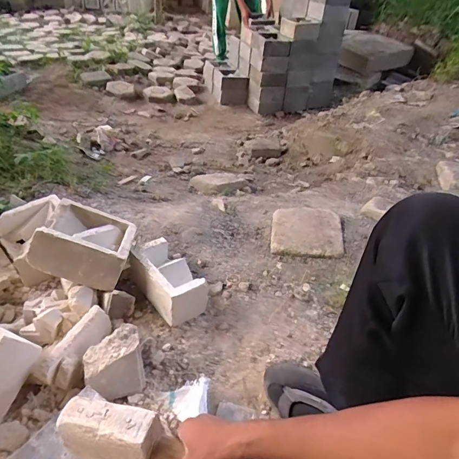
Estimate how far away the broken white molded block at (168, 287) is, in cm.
92.3
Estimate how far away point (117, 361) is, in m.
0.694
